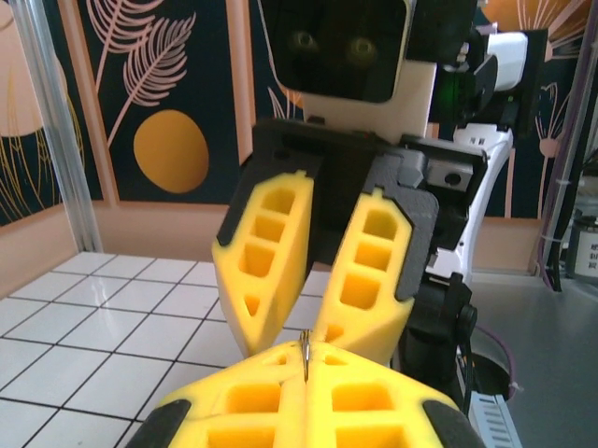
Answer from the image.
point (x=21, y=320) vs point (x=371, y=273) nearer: Point (x=371, y=273).
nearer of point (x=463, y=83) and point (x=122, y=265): Point (x=463, y=83).
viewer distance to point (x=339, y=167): 0.147 m.
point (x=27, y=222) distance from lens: 0.769 m.
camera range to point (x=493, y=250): 0.738 m.
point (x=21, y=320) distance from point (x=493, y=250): 0.874 m.
